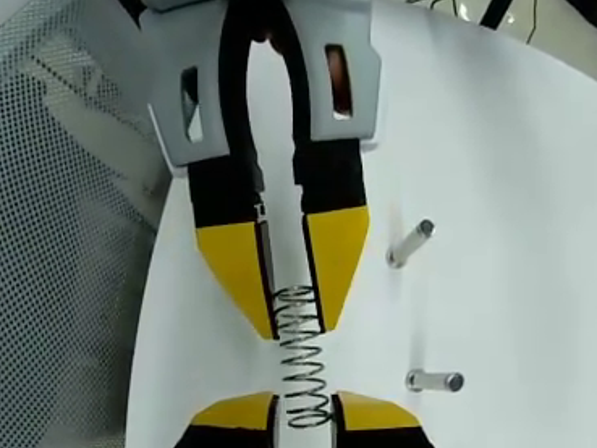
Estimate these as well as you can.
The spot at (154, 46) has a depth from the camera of 103mm.
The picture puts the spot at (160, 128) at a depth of 109mm.
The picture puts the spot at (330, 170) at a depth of 111mm.
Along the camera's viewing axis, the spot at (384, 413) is 85mm out.
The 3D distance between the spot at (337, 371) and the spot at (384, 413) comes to 136mm.
